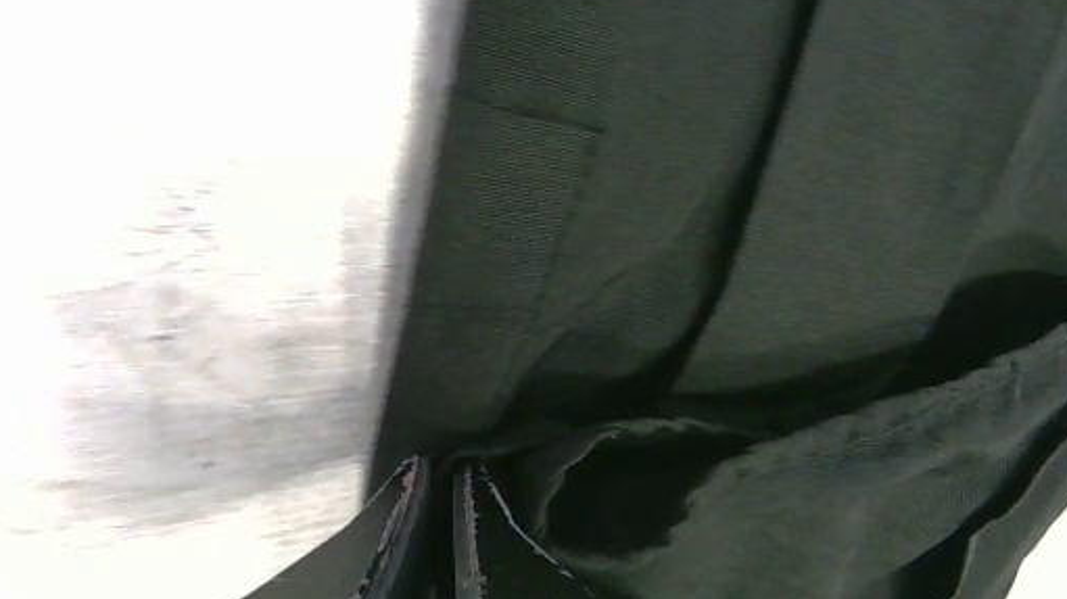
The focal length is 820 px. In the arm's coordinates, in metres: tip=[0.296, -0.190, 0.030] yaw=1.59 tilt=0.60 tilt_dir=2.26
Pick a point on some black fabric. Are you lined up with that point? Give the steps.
Black fabric: at (781, 249)
Going straight down, the gripper lands at: (442, 472)
Error right in the picture ≈ 0.062 m
Error up in the picture ≈ 0.037 m
Picture right, in the arm's axes = (cos(yaw), sin(yaw)) = (cos(1.59), sin(1.59)) = (-0.019, 1.000)
Picture up, in the arm's axes = (-sin(yaw), cos(yaw)) = (-1.000, -0.019)
Move = error right × picture right + error up × picture up = 0.062 × (-0.019, 1.000) + 0.037 × (-1.000, -0.019) = (-0.038, 0.061) m
Goal = tip + move = (0.296, -0.190) + (-0.038, 0.061) = (0.258, -0.129) m
Distance to move = √((-0.038)² + 0.061²) = 0.072 m
Lined up (within 0.02 m)? 0.072 ≥ 0.02, so no
